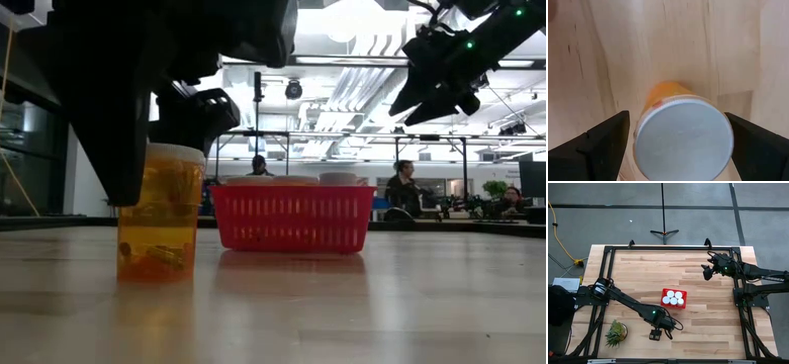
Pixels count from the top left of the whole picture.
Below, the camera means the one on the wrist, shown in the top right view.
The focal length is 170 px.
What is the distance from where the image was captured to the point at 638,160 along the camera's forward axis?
0.076 meters

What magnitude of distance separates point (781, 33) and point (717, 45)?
54 mm

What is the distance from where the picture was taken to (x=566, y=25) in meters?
0.120

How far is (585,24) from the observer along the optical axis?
0.121 metres

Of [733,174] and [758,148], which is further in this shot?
[733,174]

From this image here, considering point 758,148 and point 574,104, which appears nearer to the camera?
point 758,148

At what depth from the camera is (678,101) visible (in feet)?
0.238

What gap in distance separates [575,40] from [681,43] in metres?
0.079

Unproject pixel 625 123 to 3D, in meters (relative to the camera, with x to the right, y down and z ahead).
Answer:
(-0.024, 0.019, 0.096)

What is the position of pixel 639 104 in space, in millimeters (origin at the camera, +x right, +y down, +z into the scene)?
(-24, 12, 139)

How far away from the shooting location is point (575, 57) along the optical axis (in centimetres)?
12.5

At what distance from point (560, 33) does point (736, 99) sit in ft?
0.481

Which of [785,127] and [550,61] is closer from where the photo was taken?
[550,61]

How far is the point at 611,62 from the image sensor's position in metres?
0.129

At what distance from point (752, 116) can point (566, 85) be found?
0.515ft

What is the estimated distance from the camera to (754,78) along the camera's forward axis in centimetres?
14.5

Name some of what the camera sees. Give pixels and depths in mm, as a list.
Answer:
- white cap (682,140): 76 mm

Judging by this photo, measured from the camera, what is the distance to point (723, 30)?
0.438 ft
